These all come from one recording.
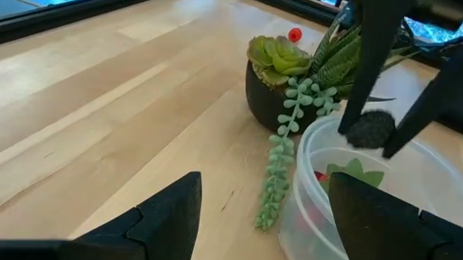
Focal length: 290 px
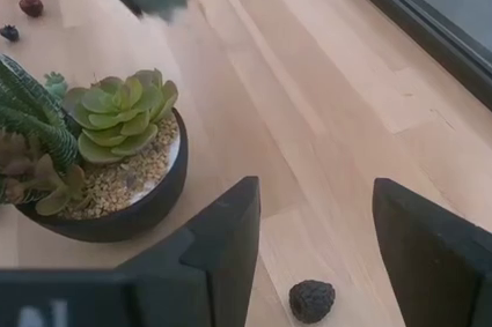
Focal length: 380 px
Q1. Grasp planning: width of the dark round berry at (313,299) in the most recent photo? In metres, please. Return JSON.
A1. {"answer_m": 0.026}

